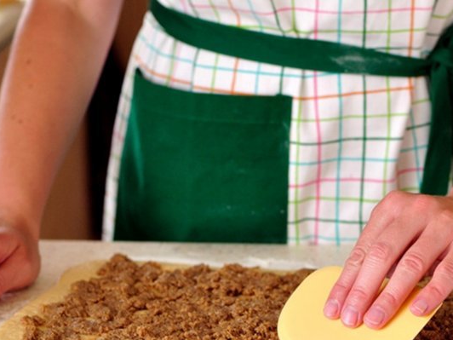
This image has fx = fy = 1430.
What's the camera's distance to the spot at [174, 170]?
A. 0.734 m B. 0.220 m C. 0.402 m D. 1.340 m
D
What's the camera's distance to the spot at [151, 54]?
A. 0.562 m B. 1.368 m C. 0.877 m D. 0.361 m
B
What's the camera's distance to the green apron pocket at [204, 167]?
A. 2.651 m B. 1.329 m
B
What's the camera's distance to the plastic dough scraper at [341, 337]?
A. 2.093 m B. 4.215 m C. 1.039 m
C
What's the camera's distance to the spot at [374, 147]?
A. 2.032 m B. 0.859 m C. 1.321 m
C
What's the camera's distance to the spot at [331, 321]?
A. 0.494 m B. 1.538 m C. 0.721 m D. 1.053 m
D
